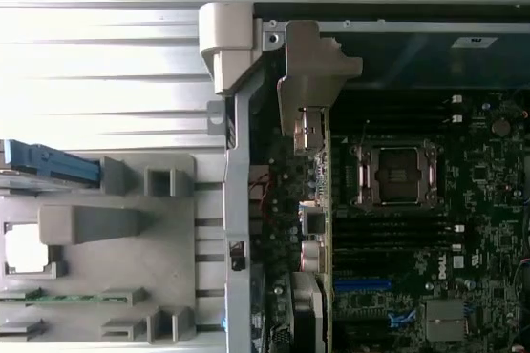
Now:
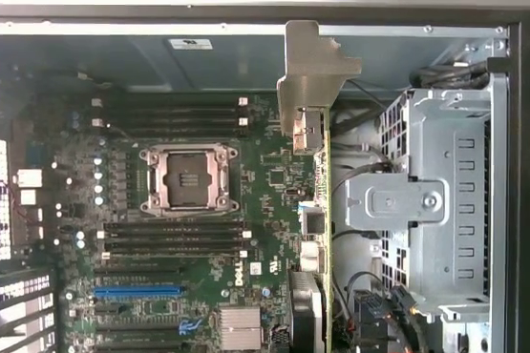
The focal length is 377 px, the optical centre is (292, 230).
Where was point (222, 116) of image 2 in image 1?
[428, 113]
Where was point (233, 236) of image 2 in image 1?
[437, 230]
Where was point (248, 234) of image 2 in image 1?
[461, 228]
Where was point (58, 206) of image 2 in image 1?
[275, 201]
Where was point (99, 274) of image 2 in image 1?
hidden
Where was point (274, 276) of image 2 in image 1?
[476, 269]
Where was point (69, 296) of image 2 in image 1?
[278, 290]
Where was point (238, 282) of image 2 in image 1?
[441, 276]
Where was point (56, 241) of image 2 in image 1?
[272, 236]
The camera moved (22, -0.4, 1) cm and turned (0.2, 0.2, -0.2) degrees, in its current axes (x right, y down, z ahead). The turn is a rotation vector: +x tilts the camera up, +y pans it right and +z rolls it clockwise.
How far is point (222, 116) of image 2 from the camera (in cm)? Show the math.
Match in image 1: (428, 113)
Lens distortion: small
Corrected for the turn = (428, 113) rotated by (-0.2, -0.2, 0.2) degrees = (427, 115)
Disparity in x = 427 - 222 = 205 px
Pixels from centre = 427 - 292 = 135 px
Depth = (focal length · move right - pixels from centre · move ahead) / disparity = (377 · 22 - 135 · 1) / 205 = (8294 - 135) / 205 = 8159 / 205 = 39.8 cm
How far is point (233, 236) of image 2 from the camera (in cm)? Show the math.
Match in image 1: (437, 230)
Lens distortion: small
Corrected for the turn = (437, 230) rotated by (-0.2, -0.2, 0.2) degrees = (435, 232)
Disparity in x = 435 - 233 = 202 px
Pixels from centre = 435 - 292 = 143 px
Depth = (focal length · move right - pixels from centre · move ahead) / disparity = (377 · 22 - 143 · 1) / 202 = (8294 - 143) / 202 = 8151 / 202 = 40.4 cm
